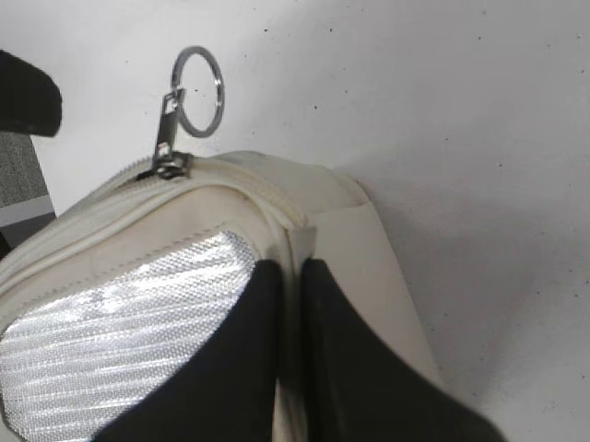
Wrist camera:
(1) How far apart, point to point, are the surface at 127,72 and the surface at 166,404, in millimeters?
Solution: 271 millimeters
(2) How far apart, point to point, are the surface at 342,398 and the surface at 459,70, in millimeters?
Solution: 194 millimeters
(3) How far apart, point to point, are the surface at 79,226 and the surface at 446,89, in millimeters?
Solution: 174 millimeters
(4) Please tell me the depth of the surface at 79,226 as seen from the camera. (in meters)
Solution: 0.135 meters
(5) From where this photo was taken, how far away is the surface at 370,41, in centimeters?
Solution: 23.4 centimeters
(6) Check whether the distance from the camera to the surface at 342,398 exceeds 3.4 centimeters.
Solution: Yes
